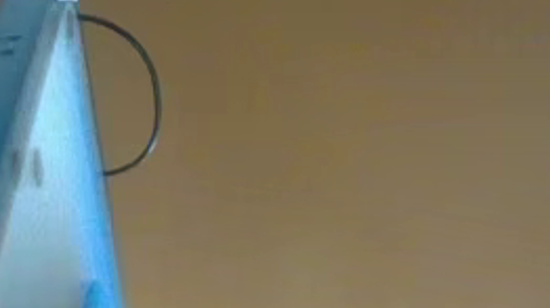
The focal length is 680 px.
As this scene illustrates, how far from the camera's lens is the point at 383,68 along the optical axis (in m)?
0.843

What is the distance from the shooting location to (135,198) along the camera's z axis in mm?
891

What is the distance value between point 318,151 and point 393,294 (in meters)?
0.209

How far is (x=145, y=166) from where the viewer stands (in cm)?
88.2

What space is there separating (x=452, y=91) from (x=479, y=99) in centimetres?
3.2

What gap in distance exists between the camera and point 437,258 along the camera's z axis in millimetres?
892

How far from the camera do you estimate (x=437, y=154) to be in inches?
33.94

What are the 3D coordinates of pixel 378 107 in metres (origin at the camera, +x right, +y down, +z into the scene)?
(0.120, -0.055, 0.852)

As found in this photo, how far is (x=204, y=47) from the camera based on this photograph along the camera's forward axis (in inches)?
33.20

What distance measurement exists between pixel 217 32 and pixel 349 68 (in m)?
0.164

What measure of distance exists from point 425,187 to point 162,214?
32.9 centimetres

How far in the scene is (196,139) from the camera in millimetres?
869

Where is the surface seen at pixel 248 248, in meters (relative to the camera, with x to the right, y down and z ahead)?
(-0.037, 0.123, 0.899)

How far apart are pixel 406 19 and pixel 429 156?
6.48 inches

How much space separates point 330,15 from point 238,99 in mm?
148

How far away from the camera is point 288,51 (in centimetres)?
84.1

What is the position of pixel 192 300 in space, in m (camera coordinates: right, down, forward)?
(-0.114, 0.199, 0.921)

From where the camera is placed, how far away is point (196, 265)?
0.909 m
